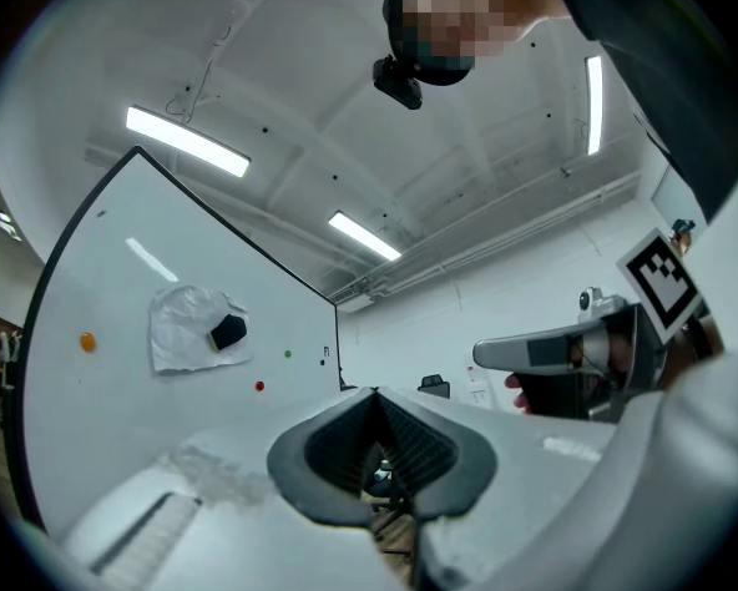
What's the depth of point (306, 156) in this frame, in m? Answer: Close to 2.006 m.
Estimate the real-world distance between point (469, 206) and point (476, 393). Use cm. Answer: approx 325.2 cm
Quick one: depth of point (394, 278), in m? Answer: About 3.983 m.
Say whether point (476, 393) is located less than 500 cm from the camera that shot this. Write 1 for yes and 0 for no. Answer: 1
